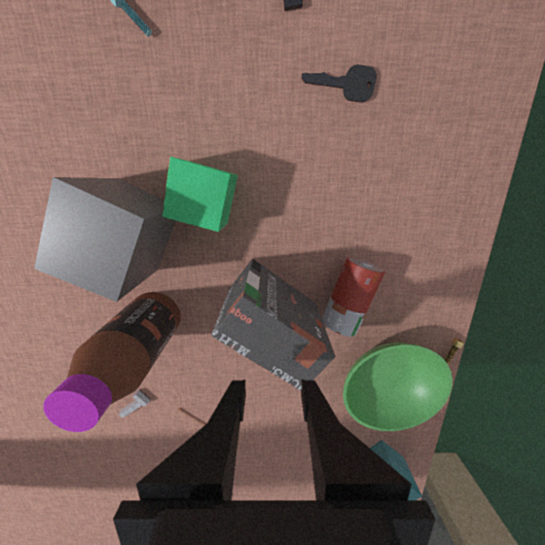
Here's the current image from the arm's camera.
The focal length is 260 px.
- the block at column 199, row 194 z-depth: 7.0 inches
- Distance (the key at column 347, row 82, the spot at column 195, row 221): 5.8 inches
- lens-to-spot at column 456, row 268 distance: 9.4 inches
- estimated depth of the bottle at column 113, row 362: 6.5 inches
